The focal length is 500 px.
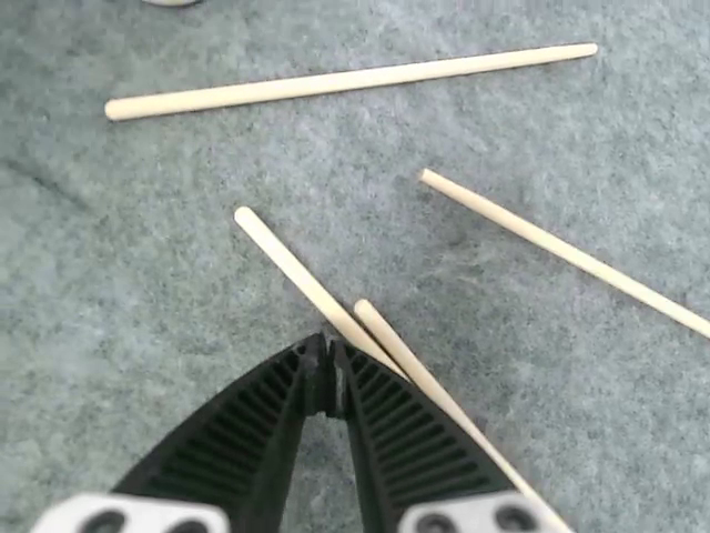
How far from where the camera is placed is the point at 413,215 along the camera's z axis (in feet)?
0.577

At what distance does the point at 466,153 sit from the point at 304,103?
0.206ft

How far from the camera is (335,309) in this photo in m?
0.155

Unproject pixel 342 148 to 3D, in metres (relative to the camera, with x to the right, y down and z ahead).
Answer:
(-0.008, -0.041, 0.172)

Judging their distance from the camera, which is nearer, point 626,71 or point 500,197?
point 500,197

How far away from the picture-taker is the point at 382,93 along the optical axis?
0.182m

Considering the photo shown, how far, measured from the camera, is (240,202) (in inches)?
6.14

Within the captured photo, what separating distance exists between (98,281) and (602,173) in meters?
0.192

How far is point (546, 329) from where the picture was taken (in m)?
0.185

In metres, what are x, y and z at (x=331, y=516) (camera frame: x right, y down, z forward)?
(-0.010, 0.071, 0.143)

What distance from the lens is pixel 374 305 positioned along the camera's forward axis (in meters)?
0.164

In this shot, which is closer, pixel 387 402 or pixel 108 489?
pixel 387 402

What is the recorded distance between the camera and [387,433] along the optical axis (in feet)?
0.315

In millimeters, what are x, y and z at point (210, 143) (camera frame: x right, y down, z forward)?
(-49, -38, 156)

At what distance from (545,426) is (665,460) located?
56mm

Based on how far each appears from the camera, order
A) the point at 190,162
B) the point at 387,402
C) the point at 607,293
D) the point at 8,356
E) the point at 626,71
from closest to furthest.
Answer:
the point at 387,402 → the point at 8,356 → the point at 190,162 → the point at 607,293 → the point at 626,71

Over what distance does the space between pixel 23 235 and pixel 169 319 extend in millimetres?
43

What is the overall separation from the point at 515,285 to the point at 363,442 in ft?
0.351

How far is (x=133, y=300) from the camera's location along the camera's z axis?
5.47 inches

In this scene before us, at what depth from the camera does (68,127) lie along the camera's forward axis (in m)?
0.143

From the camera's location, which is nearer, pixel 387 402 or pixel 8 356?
pixel 387 402

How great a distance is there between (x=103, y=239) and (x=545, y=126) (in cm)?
16.7

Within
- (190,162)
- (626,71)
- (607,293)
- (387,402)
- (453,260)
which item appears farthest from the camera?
(626,71)
